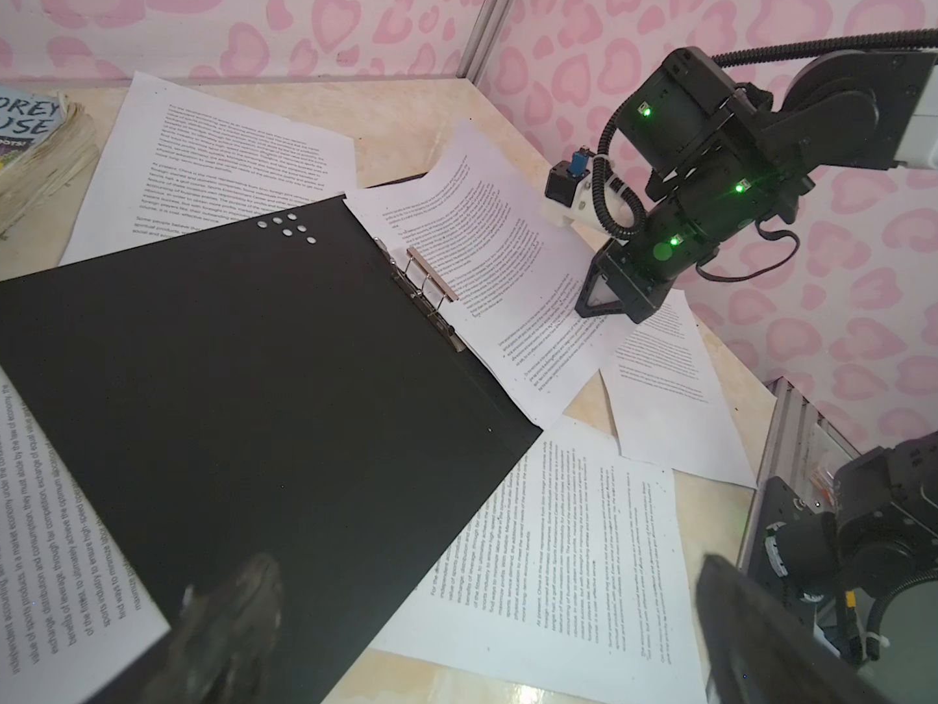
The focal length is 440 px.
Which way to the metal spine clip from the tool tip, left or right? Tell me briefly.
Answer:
From what I can see, left.
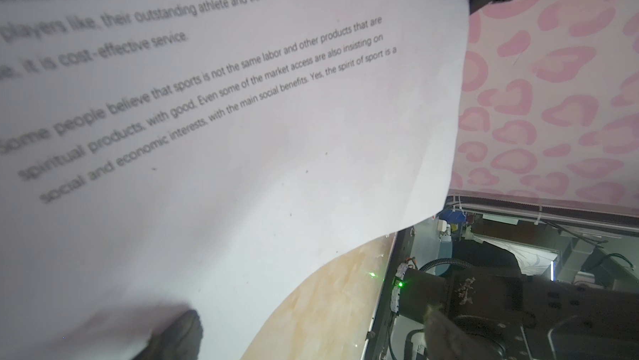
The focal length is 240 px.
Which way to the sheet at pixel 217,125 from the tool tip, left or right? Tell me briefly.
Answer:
From what I can see, left.
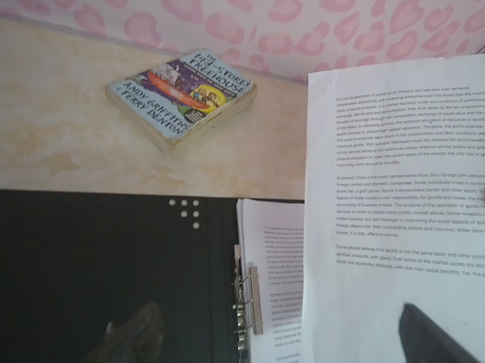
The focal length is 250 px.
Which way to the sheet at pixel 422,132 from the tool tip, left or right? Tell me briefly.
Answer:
From what I can see, right.
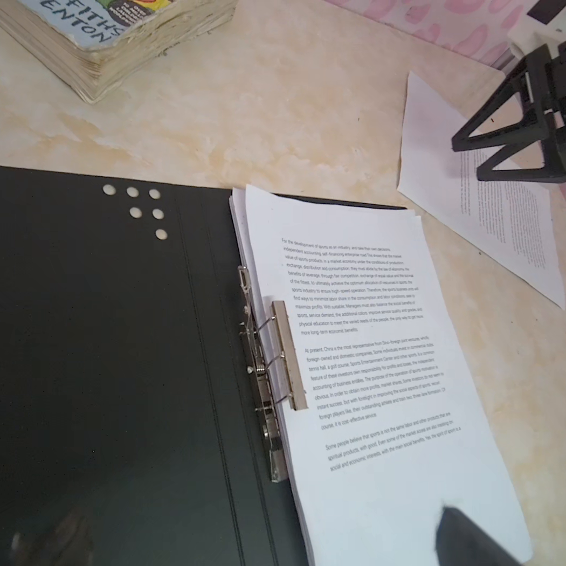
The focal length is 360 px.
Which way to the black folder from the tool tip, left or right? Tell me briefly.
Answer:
From what I can see, left.
